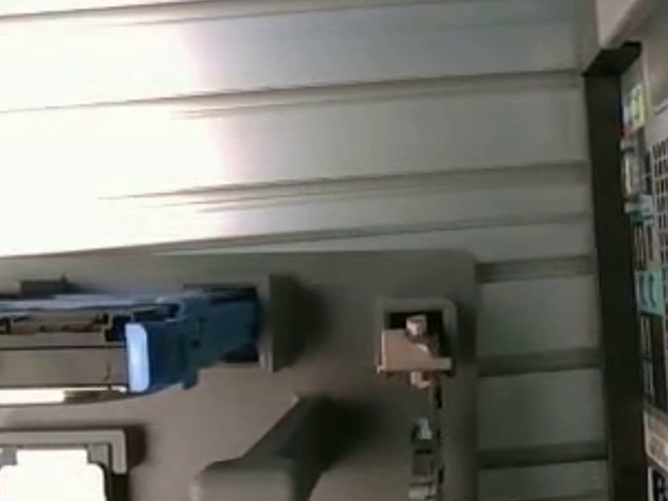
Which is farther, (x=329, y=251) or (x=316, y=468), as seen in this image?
(x=329, y=251)

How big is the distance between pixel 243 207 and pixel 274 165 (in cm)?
2.2

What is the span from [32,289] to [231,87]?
11.4 centimetres

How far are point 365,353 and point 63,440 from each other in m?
0.127

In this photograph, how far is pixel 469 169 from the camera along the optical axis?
0.367 m

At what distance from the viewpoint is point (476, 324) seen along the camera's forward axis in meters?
0.361

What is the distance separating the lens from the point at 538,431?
0.362 metres

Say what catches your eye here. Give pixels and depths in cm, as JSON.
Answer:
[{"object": "gpu", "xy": [427, 466], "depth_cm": 29.2}]

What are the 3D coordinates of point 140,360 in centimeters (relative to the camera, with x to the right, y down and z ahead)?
(-4.5, 2.6, 21.2)

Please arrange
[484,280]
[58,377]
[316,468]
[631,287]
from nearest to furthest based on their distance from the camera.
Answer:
1. [58,377]
2. [316,468]
3. [631,287]
4. [484,280]

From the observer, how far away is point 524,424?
36.3cm

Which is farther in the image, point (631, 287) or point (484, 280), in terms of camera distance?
point (484, 280)

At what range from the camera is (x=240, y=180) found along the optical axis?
1.244 ft

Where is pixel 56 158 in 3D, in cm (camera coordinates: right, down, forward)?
(-11.6, -3.8, 38.9)

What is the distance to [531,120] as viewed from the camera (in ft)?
1.193

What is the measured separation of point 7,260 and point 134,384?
19.8cm

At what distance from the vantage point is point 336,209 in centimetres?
37.4

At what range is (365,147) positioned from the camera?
373mm
